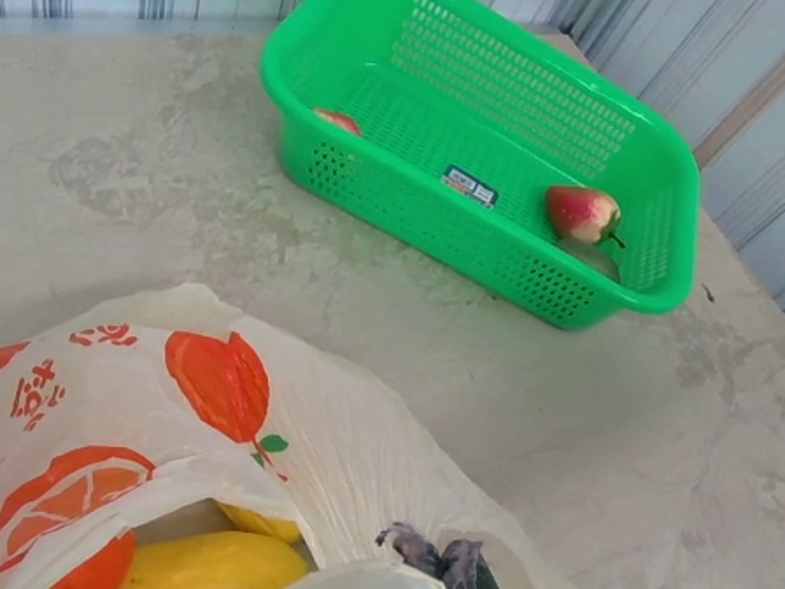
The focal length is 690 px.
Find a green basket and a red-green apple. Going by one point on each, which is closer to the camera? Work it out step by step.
Green basket: pixel (405, 186), depth ~ 49.9 cm
Red-green apple: pixel (582, 212), depth ~ 62.0 cm
Depths: 49.9 < 62.0
Answer: green basket
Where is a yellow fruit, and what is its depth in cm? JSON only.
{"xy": [195, 581], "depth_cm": 33.1}
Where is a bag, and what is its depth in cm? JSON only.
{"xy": [230, 398], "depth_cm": 27.6}
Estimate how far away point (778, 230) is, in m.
0.797
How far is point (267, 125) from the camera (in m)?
0.584
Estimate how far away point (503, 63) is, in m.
0.653
